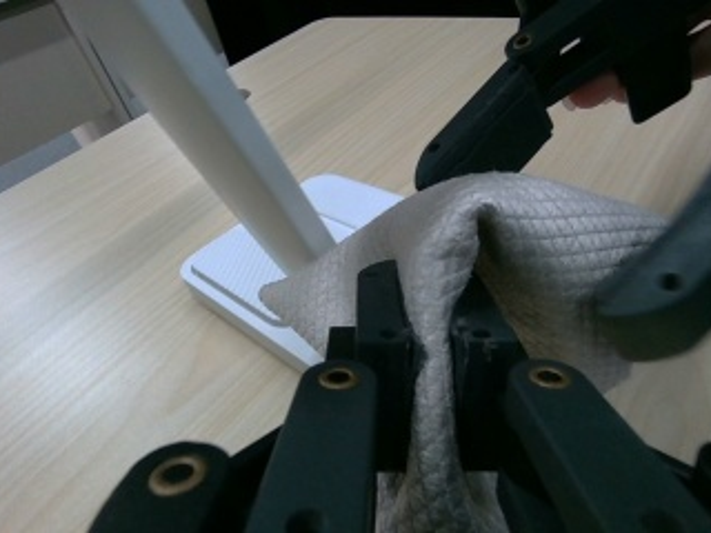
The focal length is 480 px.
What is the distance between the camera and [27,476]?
21.8 centimetres

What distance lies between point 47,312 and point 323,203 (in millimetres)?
184

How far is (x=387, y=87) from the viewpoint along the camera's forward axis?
0.452 m

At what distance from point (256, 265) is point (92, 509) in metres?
0.128

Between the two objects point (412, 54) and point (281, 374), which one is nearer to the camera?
point (281, 374)

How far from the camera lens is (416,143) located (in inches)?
14.33

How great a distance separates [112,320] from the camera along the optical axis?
286 millimetres

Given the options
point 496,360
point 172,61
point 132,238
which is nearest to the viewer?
point 496,360

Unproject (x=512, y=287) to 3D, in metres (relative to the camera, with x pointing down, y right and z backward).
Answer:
(0.004, 0.032, -0.096)

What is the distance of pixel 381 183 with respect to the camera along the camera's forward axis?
1.093 ft

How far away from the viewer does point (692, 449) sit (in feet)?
0.537

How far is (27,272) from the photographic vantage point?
1.137 feet

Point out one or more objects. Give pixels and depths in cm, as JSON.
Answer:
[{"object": "grey cloth", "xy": [527, 254], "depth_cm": 8.8}]

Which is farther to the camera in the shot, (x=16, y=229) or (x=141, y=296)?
(x=16, y=229)

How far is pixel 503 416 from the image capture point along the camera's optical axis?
75 mm

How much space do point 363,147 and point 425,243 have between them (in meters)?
0.302

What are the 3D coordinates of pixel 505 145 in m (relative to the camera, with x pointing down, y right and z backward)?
(-0.040, 0.049, -0.156)

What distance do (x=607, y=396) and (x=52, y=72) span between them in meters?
1.737
